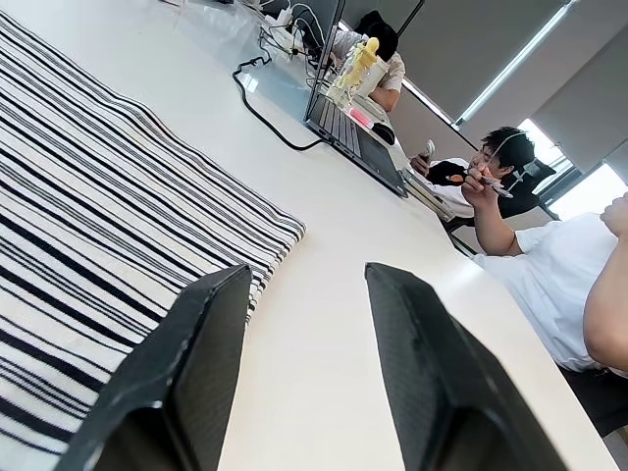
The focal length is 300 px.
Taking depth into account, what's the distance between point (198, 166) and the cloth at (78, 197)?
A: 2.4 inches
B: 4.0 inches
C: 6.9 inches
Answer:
B
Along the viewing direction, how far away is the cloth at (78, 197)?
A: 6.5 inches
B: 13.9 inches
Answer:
A
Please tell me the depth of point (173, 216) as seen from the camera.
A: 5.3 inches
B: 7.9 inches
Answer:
B
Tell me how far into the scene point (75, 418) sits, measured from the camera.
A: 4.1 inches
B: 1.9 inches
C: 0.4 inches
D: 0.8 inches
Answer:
A
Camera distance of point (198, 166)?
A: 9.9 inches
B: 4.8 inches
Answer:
A
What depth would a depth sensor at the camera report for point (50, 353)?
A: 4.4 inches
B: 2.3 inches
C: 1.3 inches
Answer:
A
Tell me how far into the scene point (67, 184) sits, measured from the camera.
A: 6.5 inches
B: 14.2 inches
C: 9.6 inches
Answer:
A
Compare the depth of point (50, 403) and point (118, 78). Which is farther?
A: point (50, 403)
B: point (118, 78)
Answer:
B
